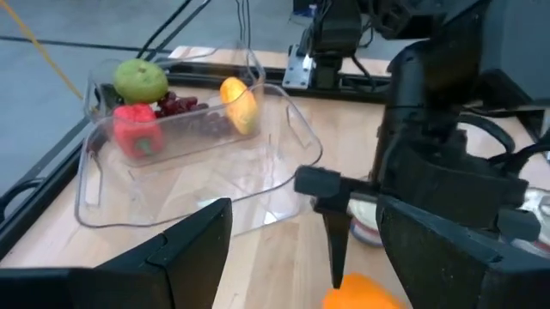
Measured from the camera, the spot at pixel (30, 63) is 2319 mm away.
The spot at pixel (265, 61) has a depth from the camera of 644 mm.
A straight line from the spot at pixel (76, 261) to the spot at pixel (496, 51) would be 434 mm long.
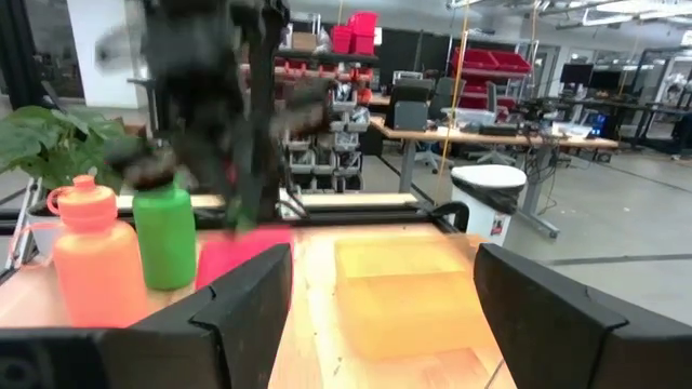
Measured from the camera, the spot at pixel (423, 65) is 5047 mm away.
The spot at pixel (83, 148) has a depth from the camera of 501 mm.
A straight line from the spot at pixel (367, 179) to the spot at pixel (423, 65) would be 2423 mm long.
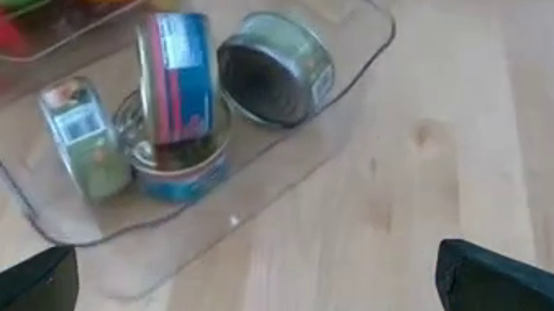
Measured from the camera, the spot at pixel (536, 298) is 83 mm away.
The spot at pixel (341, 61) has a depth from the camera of 470 mm.
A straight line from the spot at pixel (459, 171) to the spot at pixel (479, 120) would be 54 mm long.
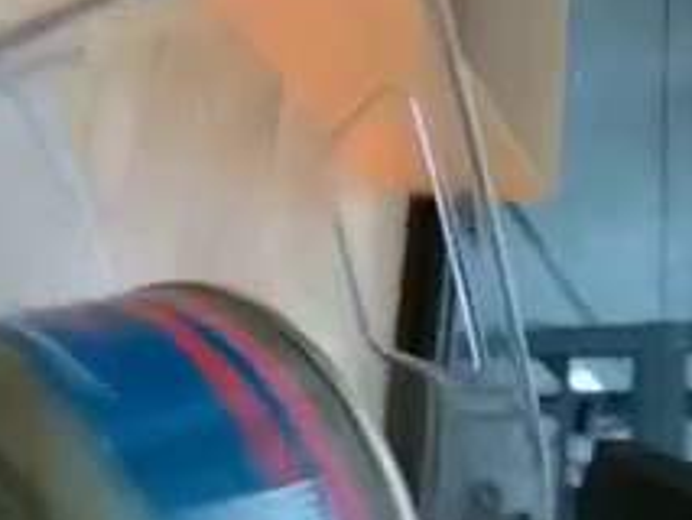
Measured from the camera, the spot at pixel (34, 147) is 263 mm away.
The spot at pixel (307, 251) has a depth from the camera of 395 mm.
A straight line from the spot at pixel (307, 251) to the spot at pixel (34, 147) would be 149 mm long.
